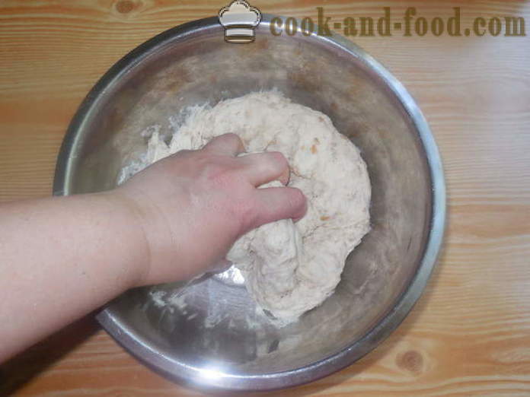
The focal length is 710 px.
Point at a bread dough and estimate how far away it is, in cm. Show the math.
Position in the image: (314, 170)
Opposite edges: (246, 95), (328, 293)
Size in pixels = √((328 − 246)² + (293 − 95)²) = 214 px
Actual size ≈ 16.7 cm
Distance = focal length × actual size ÷ size in pixels = 710 × 16.7 ÷ 214 = 55.4 cm
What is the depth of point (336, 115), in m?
0.57
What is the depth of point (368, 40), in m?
0.61
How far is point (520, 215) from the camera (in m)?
0.58
